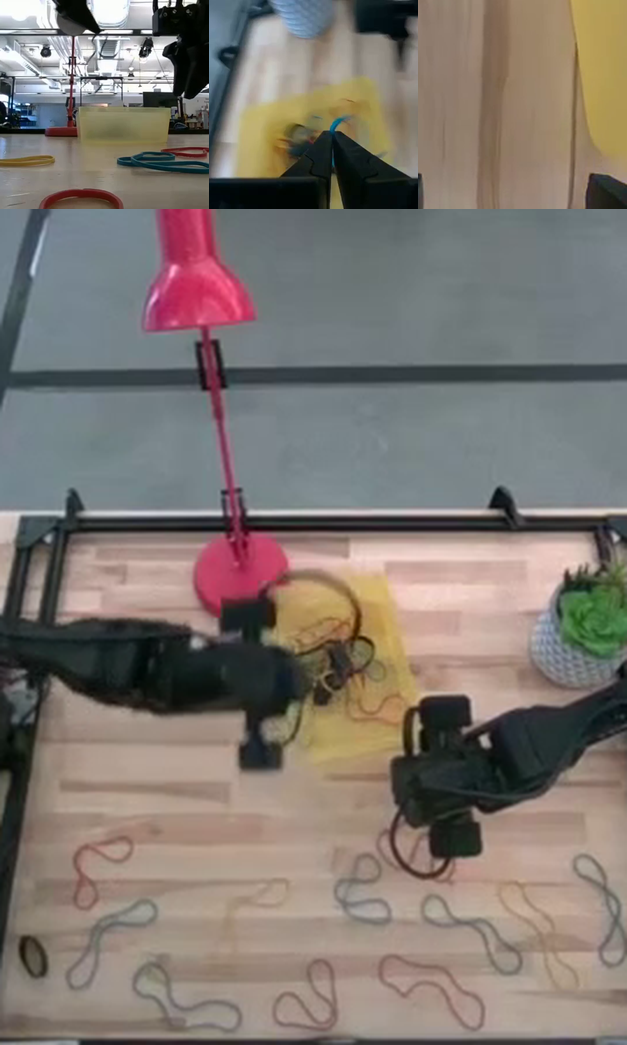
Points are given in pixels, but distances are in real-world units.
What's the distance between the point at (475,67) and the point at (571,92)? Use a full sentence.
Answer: The 3D distance between the point at (475,67) and the point at (571,92) comes to 47 millimetres.
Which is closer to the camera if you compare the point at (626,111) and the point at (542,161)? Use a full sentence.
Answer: Measured from the camera, the closer of the point at (626,111) and the point at (542,161) is the point at (626,111).
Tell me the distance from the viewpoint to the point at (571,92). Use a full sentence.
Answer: The point at (571,92) appears at a camera distance of 201 millimetres.
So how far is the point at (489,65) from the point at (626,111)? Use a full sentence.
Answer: Measured in 3D, the distance from the point at (489,65) to the point at (626,111) is 60 millimetres.
